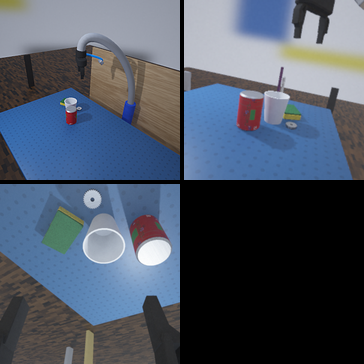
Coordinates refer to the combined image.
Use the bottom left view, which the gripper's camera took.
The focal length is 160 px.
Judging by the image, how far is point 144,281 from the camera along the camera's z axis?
1.769 feet

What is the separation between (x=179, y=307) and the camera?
205.4cm

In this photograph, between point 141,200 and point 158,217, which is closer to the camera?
point 141,200

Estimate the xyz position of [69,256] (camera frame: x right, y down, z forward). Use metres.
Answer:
(-0.064, -0.053, 0.480)

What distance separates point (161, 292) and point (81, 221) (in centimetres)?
39.8

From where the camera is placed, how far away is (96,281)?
1.812 feet

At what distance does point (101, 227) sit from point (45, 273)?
0.31 m

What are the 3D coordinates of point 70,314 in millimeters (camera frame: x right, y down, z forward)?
(-284, 589, 2300)

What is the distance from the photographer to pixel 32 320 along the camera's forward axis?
2497 mm

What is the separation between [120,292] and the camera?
0.59 metres

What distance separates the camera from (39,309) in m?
2.26

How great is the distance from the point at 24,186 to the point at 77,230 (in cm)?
14.7

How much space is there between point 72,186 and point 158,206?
0.660 feet

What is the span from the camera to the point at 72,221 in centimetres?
36.9

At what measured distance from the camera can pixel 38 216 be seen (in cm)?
39.5
